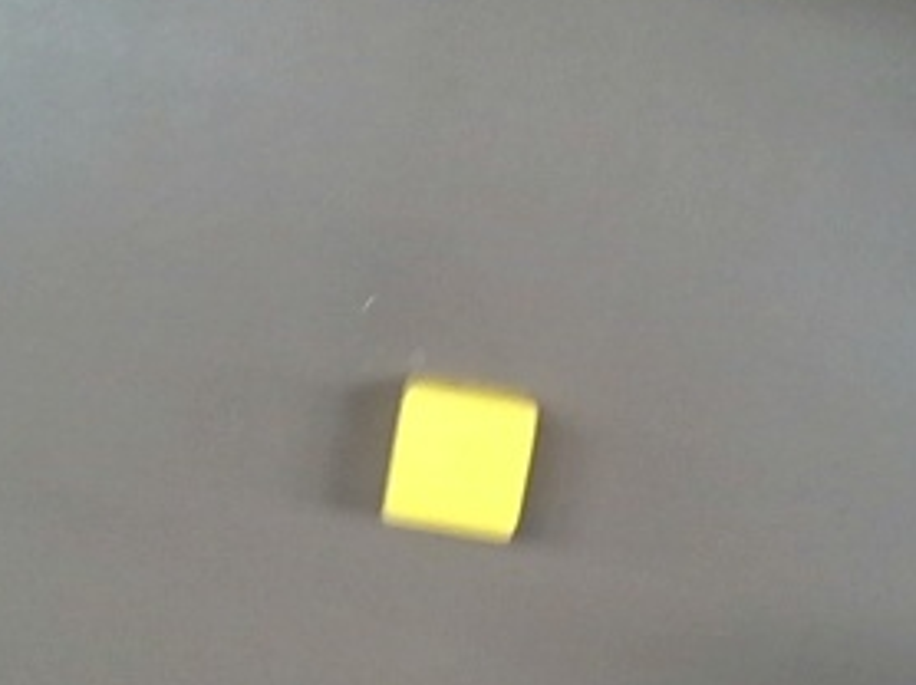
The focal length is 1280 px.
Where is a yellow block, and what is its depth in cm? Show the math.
Position in the image: (466, 439)
Endpoints: (448, 531), (474, 385)
Apparent size = sqrt((474 - 448)^2 + (531 - 385)^2) = 148 px
Real size: about 5.5 cm
Depth = focal length * real size / apparent size = 1280 * 5.5 / 148 = 47.6 cm
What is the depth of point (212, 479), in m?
0.523
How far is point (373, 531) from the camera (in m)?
0.524
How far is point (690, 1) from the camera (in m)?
0.492
